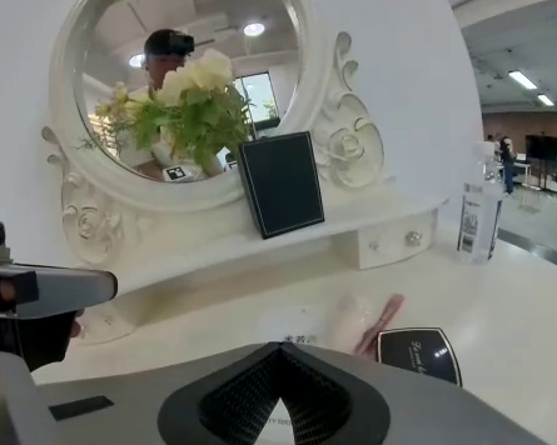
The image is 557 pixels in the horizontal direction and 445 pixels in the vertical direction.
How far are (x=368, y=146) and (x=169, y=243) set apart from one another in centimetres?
41.3

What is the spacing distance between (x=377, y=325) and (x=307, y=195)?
17.3 cm

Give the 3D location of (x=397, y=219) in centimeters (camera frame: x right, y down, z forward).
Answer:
(17.0, -0.8, 24.4)

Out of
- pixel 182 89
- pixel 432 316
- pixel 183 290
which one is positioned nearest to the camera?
pixel 432 316

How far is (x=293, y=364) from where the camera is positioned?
0.260ft

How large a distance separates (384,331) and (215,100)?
30.5 centimetres

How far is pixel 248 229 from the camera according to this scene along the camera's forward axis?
309mm

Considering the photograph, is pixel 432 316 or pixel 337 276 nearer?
pixel 432 316

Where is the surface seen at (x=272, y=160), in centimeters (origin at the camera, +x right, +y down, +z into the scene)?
(-0.8, -7.2, 21.9)

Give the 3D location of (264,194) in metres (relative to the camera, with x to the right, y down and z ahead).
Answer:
(-0.016, -0.034, 0.225)

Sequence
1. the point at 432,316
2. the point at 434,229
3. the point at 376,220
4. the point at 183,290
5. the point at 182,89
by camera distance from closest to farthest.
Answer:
the point at 432,316
the point at 182,89
the point at 376,220
the point at 434,229
the point at 183,290

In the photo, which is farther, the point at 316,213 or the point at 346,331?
the point at 316,213

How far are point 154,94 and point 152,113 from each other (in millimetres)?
28

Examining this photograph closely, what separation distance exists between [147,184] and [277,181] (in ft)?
0.744

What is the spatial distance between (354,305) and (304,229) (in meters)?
0.116

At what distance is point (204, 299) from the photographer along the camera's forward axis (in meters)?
0.297

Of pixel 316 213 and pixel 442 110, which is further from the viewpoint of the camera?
pixel 442 110

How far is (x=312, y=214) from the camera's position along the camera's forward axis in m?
0.245

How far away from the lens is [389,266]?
0.261 metres

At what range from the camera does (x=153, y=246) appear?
1.049 ft

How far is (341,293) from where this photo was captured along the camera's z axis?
0.237m

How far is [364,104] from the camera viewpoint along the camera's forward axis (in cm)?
31.9

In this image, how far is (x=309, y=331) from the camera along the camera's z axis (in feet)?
0.611
